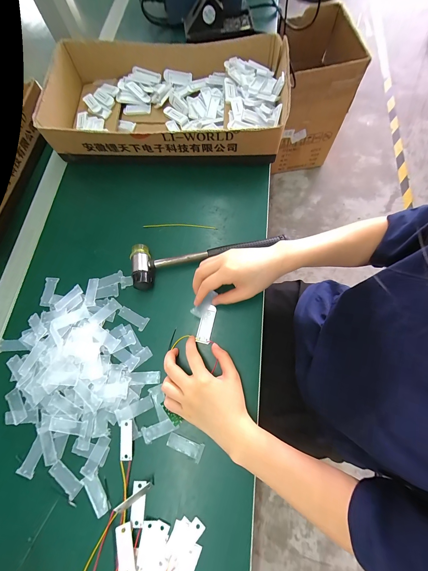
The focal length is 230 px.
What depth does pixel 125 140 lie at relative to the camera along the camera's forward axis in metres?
0.388

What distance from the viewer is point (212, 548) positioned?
272 millimetres

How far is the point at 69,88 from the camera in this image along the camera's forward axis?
49.7 cm

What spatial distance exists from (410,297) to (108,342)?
38.2 cm

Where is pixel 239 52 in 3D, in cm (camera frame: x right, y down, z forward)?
(4.8, -44.7, 44.1)

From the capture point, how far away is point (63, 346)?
32.7cm

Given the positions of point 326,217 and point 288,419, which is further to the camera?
point 326,217

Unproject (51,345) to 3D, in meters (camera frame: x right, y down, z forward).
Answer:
(-0.235, 0.087, 0.332)

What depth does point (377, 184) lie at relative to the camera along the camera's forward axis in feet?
4.321

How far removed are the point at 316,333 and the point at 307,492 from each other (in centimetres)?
24.5

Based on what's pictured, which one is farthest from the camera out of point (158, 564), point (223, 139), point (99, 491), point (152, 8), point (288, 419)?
point (152, 8)

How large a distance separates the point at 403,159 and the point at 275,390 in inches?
66.00

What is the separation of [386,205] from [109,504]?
1.597 metres

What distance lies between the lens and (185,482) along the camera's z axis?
0.293 m

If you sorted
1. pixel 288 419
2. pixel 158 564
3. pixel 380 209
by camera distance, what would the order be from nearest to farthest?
pixel 158 564 → pixel 288 419 → pixel 380 209

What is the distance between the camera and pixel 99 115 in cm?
46.2

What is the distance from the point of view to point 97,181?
448 mm

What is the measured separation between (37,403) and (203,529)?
10.55 inches

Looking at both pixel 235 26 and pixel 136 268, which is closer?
pixel 136 268

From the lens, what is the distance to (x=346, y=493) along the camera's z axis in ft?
0.886

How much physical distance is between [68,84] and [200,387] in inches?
25.97

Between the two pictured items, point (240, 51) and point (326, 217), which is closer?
point (240, 51)

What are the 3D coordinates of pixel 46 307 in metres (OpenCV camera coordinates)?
(-0.266, 0.034, 0.366)
